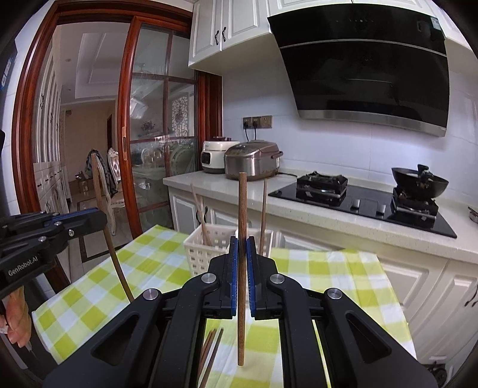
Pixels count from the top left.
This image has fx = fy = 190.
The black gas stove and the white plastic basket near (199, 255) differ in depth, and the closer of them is the white plastic basket.
